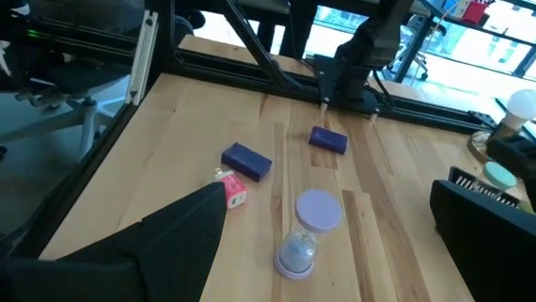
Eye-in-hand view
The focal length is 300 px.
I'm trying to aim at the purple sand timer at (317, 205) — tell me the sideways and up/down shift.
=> Left: 0.0 inches, down: 4.0 inches
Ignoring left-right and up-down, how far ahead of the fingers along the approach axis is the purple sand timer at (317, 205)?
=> 5.9 inches
